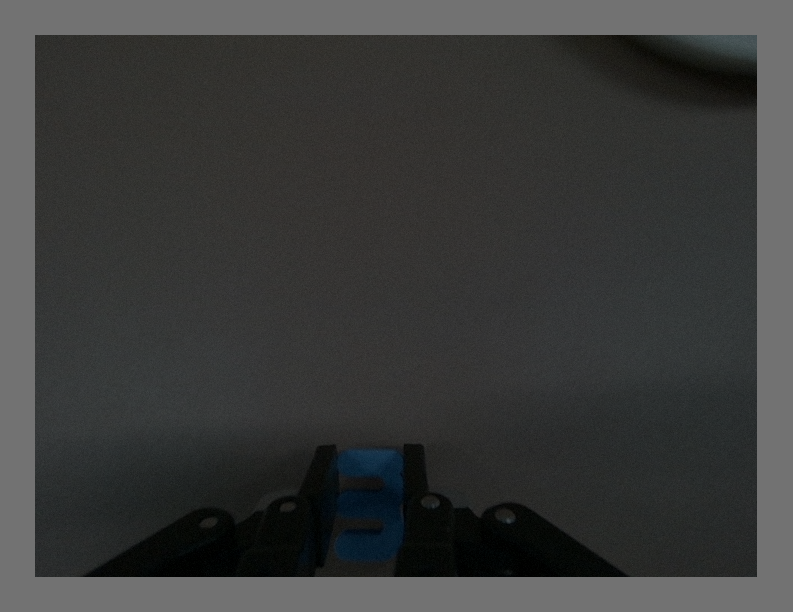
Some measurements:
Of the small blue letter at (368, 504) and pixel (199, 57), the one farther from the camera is pixel (199, 57).
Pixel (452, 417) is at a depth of 0.18 meters.
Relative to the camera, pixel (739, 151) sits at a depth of 0.20 meters.
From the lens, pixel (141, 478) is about 0.18 meters away.
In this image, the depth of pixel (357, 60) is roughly 0.22 meters.
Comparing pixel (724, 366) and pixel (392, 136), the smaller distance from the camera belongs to pixel (724, 366).
